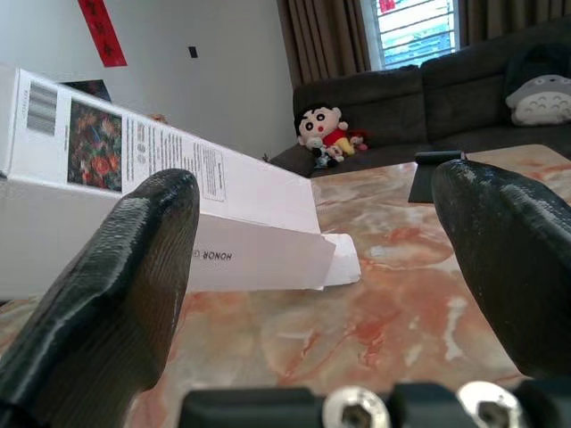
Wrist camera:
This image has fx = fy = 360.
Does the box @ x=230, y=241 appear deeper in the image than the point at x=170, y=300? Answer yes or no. yes
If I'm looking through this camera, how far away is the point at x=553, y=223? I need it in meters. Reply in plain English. The z-distance from the camera to the point at x=553, y=223 is 0.061 meters.
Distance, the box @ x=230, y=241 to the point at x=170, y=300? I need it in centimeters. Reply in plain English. Measured in 3D, the distance from the box @ x=230, y=241 to the point at x=170, y=300 is 19.8 centimeters.
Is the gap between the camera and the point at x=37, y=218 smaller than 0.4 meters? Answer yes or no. yes
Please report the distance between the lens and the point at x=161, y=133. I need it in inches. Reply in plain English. The estimated depth of the point at x=161, y=133 from the camera is 9.8 inches.
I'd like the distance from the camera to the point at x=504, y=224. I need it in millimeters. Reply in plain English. The point at x=504, y=224 sits 69 millimeters from the camera.
